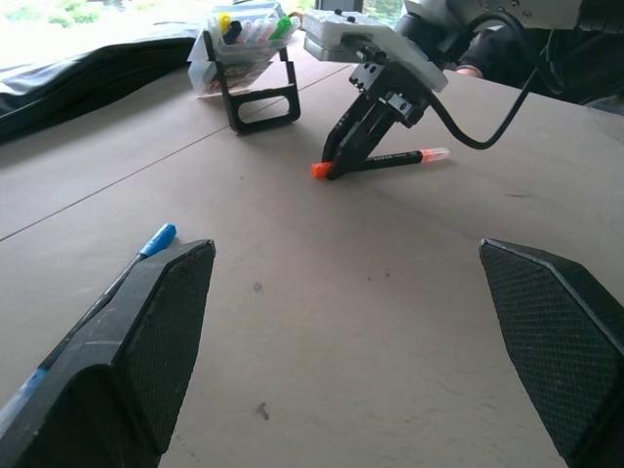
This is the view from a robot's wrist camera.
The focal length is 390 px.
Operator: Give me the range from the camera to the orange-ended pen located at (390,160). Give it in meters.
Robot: 0.34 meters
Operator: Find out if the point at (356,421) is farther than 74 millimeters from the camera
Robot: yes
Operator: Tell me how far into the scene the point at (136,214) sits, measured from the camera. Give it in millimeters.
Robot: 273 millimeters
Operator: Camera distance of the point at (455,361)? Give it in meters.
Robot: 0.20 meters
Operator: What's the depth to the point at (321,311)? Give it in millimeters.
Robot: 219 millimeters
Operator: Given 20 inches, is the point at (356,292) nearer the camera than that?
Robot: yes
